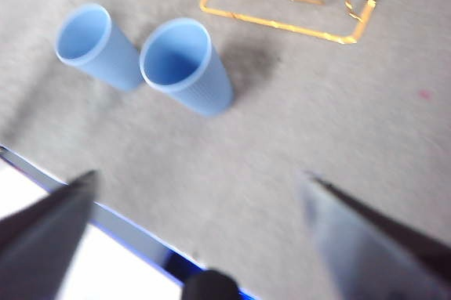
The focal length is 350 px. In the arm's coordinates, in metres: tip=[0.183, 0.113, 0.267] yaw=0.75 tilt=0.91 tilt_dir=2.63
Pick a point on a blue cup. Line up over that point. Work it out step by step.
Blue cup: pixel (180, 63)
Spot straight below the gripper: (298, 251)
Error right in the image ≈ -0.113 m
Error up in the image ≈ 0.213 m
Image right, in the arm's axes = (cos(yaw), sin(yaw)) = (cos(0.75), sin(0.75)) = (0.732, 0.682)
Image up, in the arm's axes = (-sin(yaw), cos(yaw)) = (-0.682, 0.732)
Move = error right × image right + error up × image up = -0.113 × (0.732, 0.682) + 0.213 × (-0.682, 0.732) = (-0.228, 0.079) m
New position = tip + move = (0.183, 0.113) + (-0.228, 0.079) = (-0.045, 0.192) m
Distance to move = √((-0.228)² + 0.079²) = 0.241 m
Lined up before the move (within 0.02 m)? 0.241 ≥ 0.02, so no
